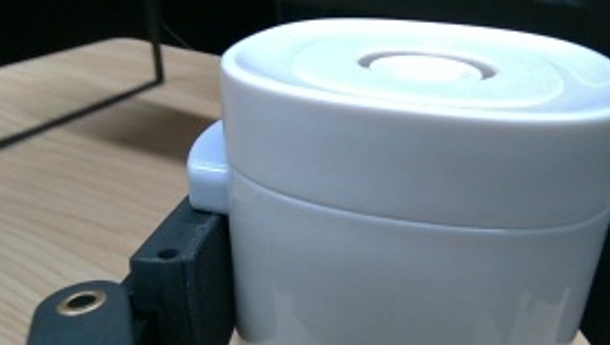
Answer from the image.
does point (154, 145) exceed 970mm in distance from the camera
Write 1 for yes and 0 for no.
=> 0
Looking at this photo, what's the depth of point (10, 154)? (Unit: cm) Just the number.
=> 43.3
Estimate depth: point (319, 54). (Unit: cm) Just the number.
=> 7.3
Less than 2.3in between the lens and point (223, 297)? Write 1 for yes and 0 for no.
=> 0
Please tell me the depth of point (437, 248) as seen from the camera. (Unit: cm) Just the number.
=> 5.9
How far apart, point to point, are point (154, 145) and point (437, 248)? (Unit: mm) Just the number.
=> 423
